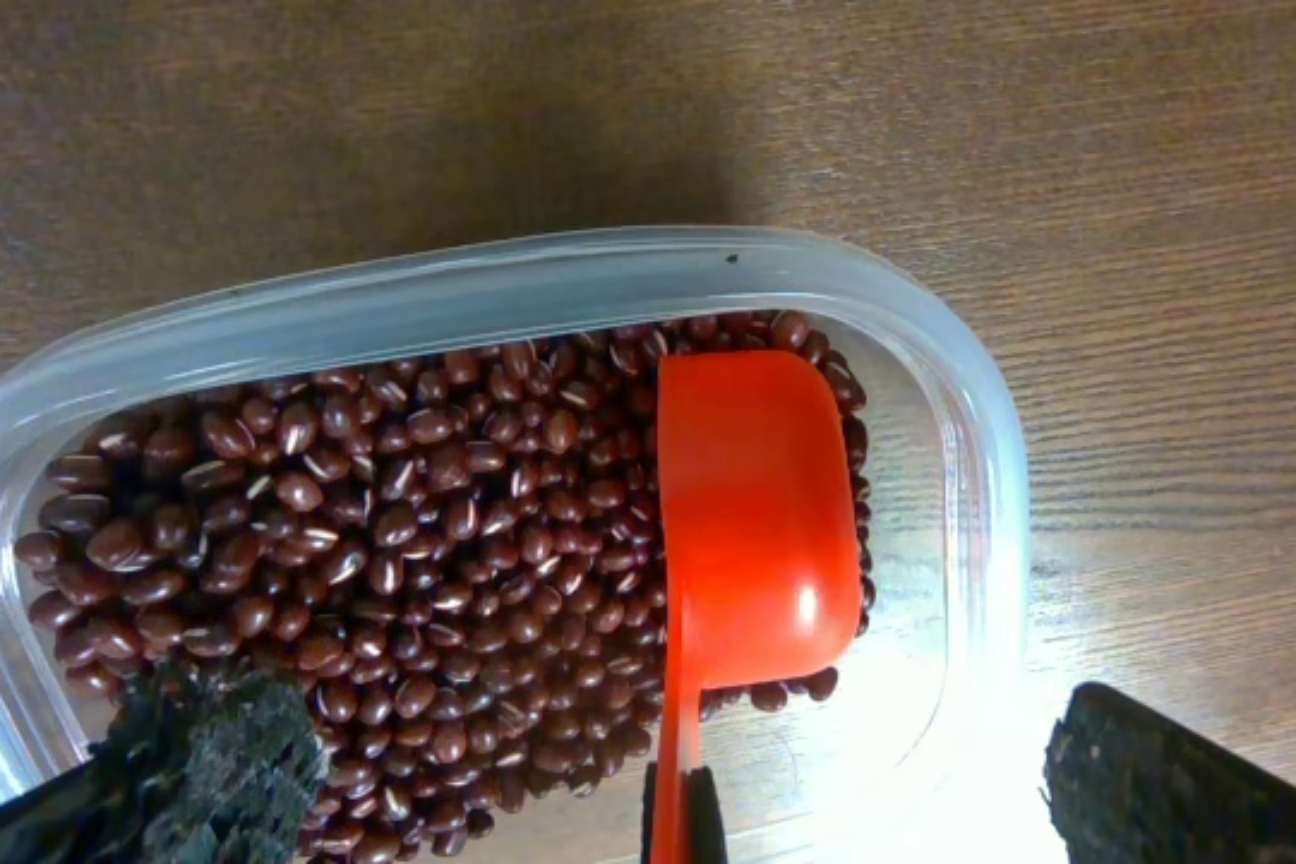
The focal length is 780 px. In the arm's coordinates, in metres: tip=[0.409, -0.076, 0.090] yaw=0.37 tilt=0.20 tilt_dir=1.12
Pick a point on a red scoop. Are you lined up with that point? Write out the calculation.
Red scoop: pixel (757, 529)
Spot straight below the gripper: (651, 536)
Gap right in the picture ≈ 0.015 m
Gap up in the picture ≈ 0.011 m
Picture right, in the arm's axes = (cos(yaw), sin(yaw)) = (cos(0.37), sin(0.37)) = (0.932, 0.362)
Picture up, in the arm's axes = (-sin(yaw), cos(yaw)) = (-0.362, 0.932)
Move = gap right × picture right + gap up × picture up = 0.015 × (0.932, 0.362) + 0.011 × (-0.362, 0.932) = (0.010, 0.016) m
Target = tip + move = (0.409, -0.076) + (0.010, 0.016) = (0.419, -0.060) m
Length of the move = √(0.010² + 0.016²) = 0.019 m
Lined up (within 0.02 m)? 0.019 < 0.02, so yes
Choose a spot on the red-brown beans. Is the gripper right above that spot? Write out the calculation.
Red-brown beans: pixel (411, 577)
Spot straight below the gripper: (651, 536)
Gap right in the picture ≈ -0.042 m
Gap up in the picture ≈ -0.002 m
Picture right, in the arm's axes = (cos(yaw), sin(yaw)) = (cos(0.37), sin(0.37)) = (0.932, 0.362)
Picture up, in the arm's axes = (-sin(yaw), cos(yaw)) = (-0.362, 0.932)
Move = gap right × picture right + gap up × picture up = -0.042 × (0.932, 0.362) + (-0.002) × (-0.362, 0.932) = (-0.038, -0.017) m
Target = tip + move = (0.409, -0.076) + (-0.038, -0.017) = (0.371, -0.093) m
Length of the move = √((-0.038)² + (-0.017)²) = 0.042 m
Lined up (within 0.02 m)? 0.042 ≥ 0.02, so no
